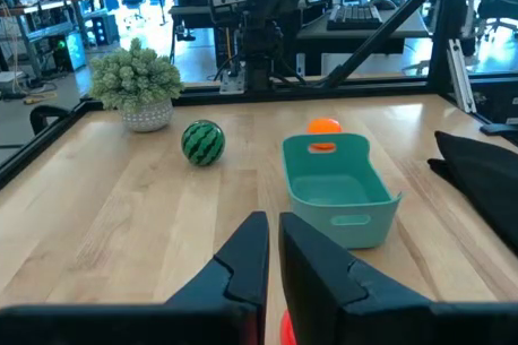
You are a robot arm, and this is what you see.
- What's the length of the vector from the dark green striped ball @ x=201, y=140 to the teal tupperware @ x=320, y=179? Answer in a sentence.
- The segment joining the dark green striped ball @ x=201, y=140 and the teal tupperware @ x=320, y=179 has a length of 0.163m.
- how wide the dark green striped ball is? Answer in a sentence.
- Measured across, the dark green striped ball comes to 0.060m.
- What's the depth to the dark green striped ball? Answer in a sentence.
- The dark green striped ball is at a depth of 0.490m.
